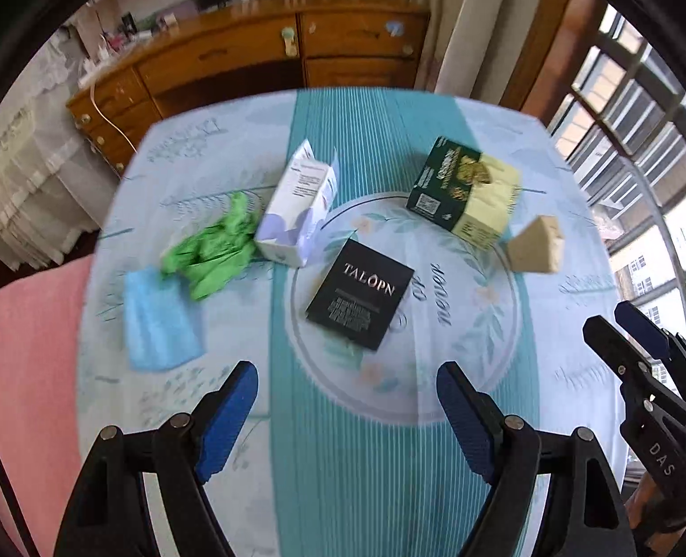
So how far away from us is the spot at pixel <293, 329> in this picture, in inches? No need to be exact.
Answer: 8
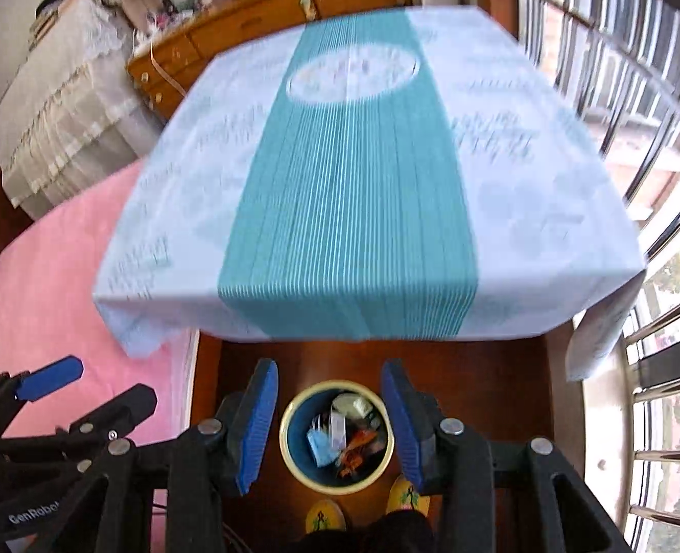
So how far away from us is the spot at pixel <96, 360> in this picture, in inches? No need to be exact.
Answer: 18
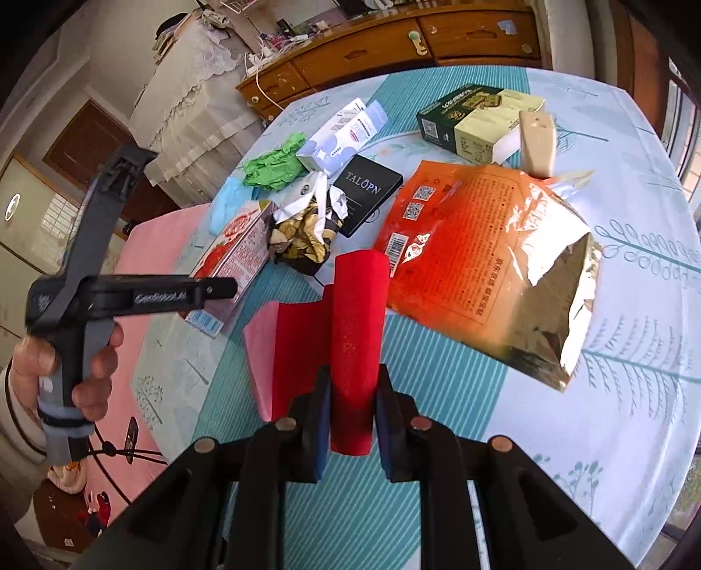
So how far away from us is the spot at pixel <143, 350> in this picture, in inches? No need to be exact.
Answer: 14
